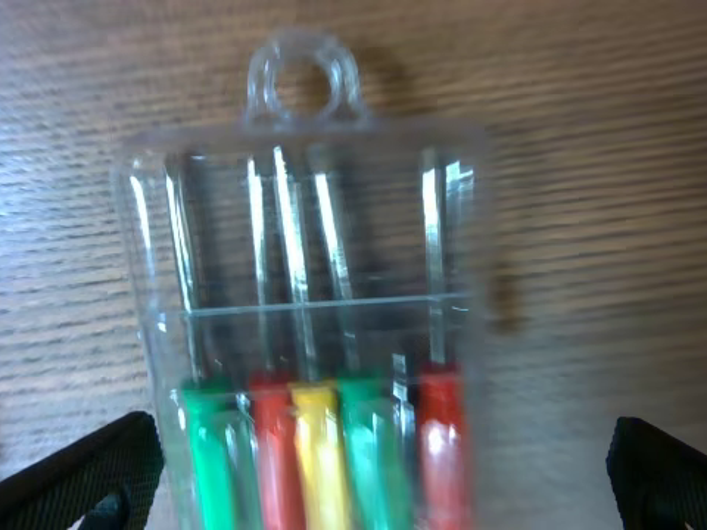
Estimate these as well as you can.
(1) how far till the fingertips are even with the screwdriver seen at (x=371, y=448)
A rough figure will do. Tell me briefly.
Solution: Roughly 1 cm ahead of the tips.
(2) End effector frame, image vertical: up or down toward the screwdriver seen at (x=371, y=448)? Answer in a sentence.
Solution: That's a move down.
